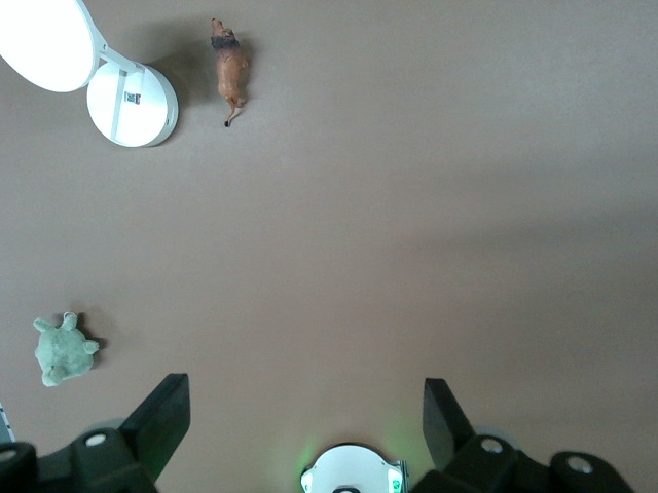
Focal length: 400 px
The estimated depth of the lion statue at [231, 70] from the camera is 52.3 centimeters.
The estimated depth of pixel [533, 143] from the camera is 57.4 centimeters.
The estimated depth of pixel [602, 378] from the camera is 66.7 centimeters.
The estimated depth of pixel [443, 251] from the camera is 62.5 centimeters.
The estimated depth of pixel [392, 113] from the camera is 57.5 centimeters.
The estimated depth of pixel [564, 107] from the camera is 55.9 centimeters.
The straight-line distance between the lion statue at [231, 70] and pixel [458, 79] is 31.1 centimeters.
